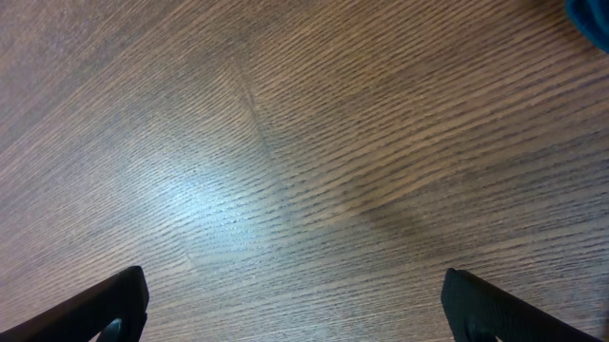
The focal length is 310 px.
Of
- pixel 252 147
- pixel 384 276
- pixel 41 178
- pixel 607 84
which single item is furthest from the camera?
pixel 41 178

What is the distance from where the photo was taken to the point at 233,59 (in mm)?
165

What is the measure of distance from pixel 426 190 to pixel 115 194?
0.638 feet

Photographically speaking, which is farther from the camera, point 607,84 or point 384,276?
point 384,276

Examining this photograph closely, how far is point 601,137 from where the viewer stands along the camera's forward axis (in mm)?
110

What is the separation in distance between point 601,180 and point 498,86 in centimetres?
4.9

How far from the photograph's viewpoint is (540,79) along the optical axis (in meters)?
0.115

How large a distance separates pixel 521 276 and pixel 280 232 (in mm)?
107

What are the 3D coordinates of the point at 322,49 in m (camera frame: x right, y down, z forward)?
(0.010, -0.057, 0.146)

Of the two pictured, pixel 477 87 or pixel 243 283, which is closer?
pixel 477 87

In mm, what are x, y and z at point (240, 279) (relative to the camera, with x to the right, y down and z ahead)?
(-35, 62, 173)

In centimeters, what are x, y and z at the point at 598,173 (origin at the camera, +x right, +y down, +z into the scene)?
(10.7, 0.1, 11.1)

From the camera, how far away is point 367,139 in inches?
5.56

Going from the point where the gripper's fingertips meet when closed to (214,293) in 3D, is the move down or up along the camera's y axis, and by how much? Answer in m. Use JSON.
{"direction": "down", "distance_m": 0.038}

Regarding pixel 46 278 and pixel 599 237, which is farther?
pixel 46 278

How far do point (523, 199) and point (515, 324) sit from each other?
71 millimetres

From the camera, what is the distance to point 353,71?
14.1cm

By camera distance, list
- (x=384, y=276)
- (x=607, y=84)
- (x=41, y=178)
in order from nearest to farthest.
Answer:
(x=607, y=84), (x=384, y=276), (x=41, y=178)

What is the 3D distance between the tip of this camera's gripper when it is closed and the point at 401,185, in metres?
0.067

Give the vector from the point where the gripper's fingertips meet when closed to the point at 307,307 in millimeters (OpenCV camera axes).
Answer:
(3, 36, 64)

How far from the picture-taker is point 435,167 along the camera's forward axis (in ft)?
0.430

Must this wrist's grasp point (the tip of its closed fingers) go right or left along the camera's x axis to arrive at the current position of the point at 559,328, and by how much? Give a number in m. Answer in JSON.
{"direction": "right", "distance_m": 0.050}

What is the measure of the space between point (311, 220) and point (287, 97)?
63mm

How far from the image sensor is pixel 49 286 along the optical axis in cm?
24.3

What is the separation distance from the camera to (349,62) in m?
0.142

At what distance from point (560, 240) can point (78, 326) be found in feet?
0.509

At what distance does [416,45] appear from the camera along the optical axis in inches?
5.14
